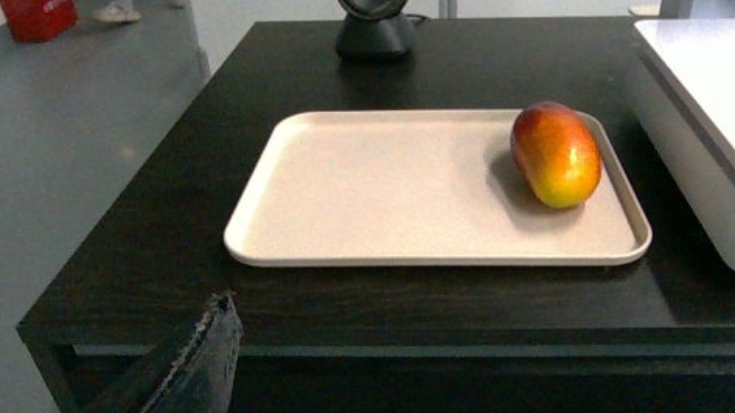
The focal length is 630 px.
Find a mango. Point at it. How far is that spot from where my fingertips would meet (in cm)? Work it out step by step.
Where the fingertips would meet: at (486, 302), depth ≈ 10.0 cm
Mango: at (555, 156), depth ≈ 45.7 cm
Ahead = object depth - fingertip depth = 45.7 - 10.0 = 35.7 cm
Right of the fingertips ≈ 8.1 cm
Down from the fingertips ≈ -2.7 cm
Straight-line distance = sqrt(ahead^2 + right^2 + down^2) = sqrt(35.7^2 + 8.1^2 + (-2.7)^2) = 36.7 cm
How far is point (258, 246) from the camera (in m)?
0.450
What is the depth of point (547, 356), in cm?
39.2
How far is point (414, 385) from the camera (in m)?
0.400
